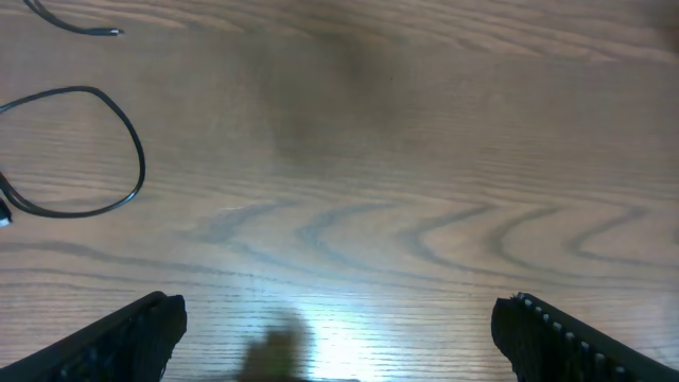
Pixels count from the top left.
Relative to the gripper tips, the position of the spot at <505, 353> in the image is lower.
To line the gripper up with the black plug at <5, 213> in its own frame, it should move 12.8 inches left and 3.6 inches down.
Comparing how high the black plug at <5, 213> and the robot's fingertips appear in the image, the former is higher.
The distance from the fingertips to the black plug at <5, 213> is 15.8 inches.
